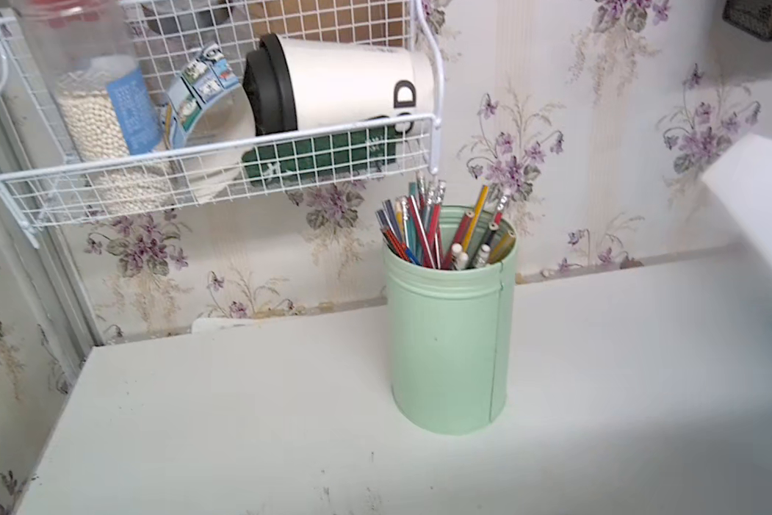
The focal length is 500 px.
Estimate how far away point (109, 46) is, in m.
0.309
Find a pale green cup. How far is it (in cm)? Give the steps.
Pixel: (449, 310)
Opposite edges: (390, 339), (509, 337)
Span in the image = √((509 − 390)² + (339 − 337)²) = 119 px
Actual span ≈ 9.4 cm
Distance = focal length × actual span ÷ span in the image = 500 × 9.4 ÷ 119 = 39.5 cm
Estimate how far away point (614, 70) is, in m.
0.538
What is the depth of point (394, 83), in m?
0.342
